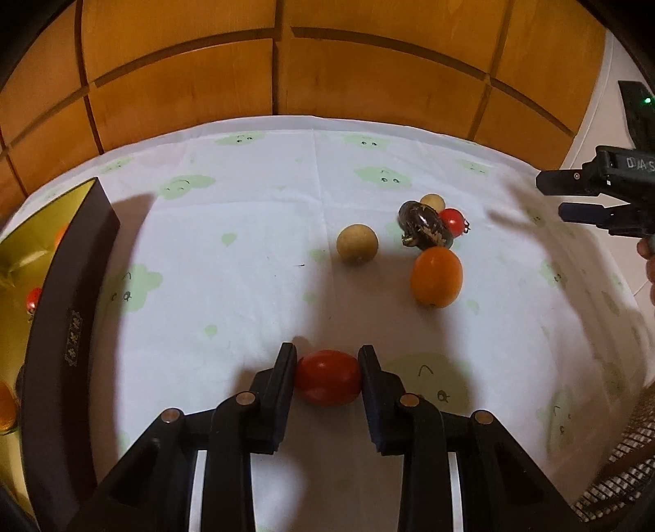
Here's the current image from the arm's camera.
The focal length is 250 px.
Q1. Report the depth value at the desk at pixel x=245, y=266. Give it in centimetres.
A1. Roughly 15.6 cm.

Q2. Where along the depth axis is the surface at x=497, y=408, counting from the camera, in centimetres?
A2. I'd estimate 11.4 cm.

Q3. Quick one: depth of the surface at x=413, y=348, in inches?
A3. Maybe 5.3 in.

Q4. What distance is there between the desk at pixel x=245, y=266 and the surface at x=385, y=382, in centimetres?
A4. About 11.3 cm.

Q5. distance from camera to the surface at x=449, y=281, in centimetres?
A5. It's roughly 13.5 cm from the lens.

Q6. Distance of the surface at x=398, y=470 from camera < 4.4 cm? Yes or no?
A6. No.

